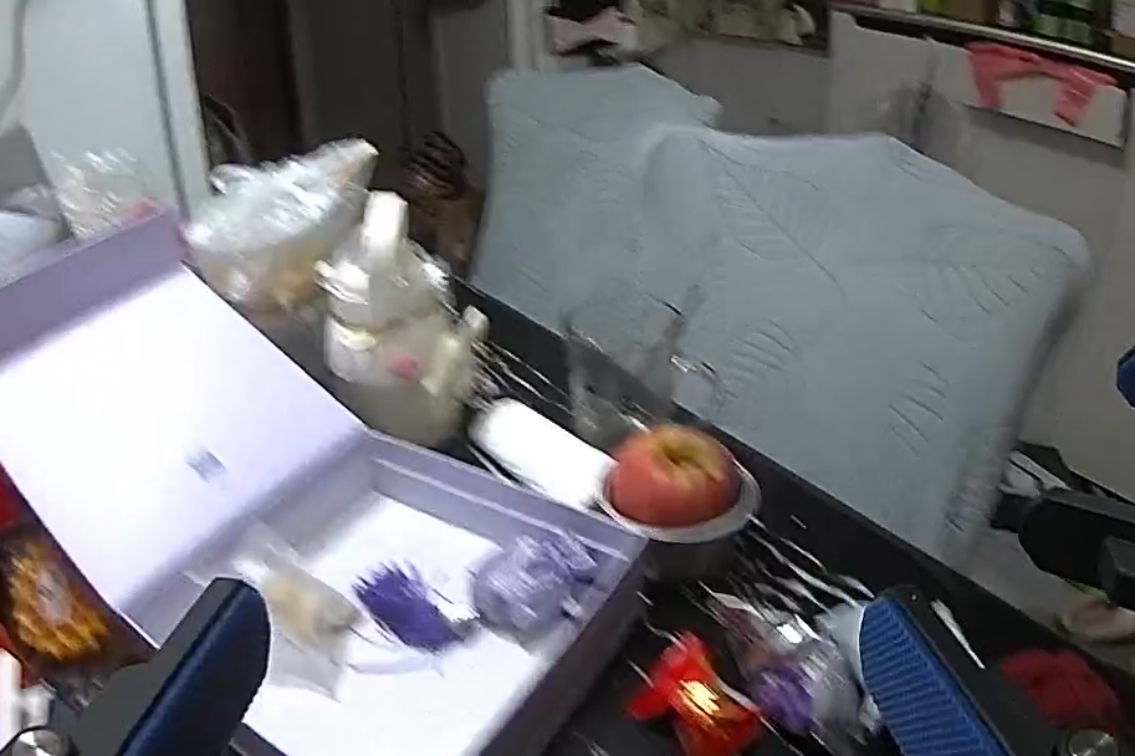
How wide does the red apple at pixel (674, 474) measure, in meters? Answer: My estimate is 0.077 m.
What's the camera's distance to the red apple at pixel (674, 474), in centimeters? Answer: Somewhere near 43.6 cm.
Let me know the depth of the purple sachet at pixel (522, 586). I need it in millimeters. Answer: Estimated at 414 mm.
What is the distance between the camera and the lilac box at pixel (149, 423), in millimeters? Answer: Maybe 460 mm.
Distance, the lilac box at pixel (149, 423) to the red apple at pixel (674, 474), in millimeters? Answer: It comes to 343 mm.
